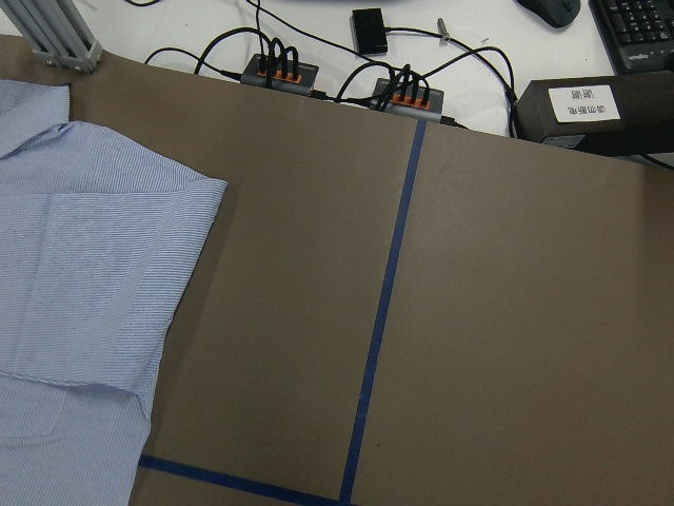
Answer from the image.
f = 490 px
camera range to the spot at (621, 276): 49.4 cm
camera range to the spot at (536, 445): 44.2 cm
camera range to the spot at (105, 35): 69.5 cm
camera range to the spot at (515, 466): 43.6 cm
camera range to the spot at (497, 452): 43.9 cm
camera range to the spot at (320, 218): 50.6 cm
